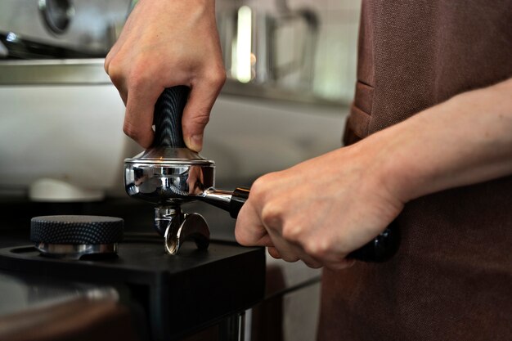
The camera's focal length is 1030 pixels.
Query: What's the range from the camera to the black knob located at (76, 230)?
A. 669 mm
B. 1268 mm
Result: A. 669 mm
